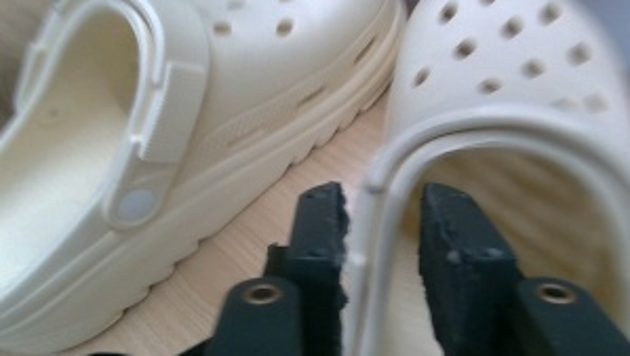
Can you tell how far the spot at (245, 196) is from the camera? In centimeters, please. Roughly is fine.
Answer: From the lens, the spot at (245, 196) is about 23 centimeters away.
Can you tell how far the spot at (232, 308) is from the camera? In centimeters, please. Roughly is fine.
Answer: From the lens, the spot at (232, 308) is about 7 centimeters away.
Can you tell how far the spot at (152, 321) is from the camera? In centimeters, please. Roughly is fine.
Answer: From the lens, the spot at (152, 321) is about 22 centimeters away.
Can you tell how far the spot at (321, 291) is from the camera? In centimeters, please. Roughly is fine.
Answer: From the lens, the spot at (321, 291) is about 8 centimeters away.
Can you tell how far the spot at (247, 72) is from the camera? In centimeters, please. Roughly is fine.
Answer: From the lens, the spot at (247, 72) is about 19 centimeters away.
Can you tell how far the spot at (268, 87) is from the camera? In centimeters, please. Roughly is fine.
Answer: From the lens, the spot at (268, 87) is about 20 centimeters away.
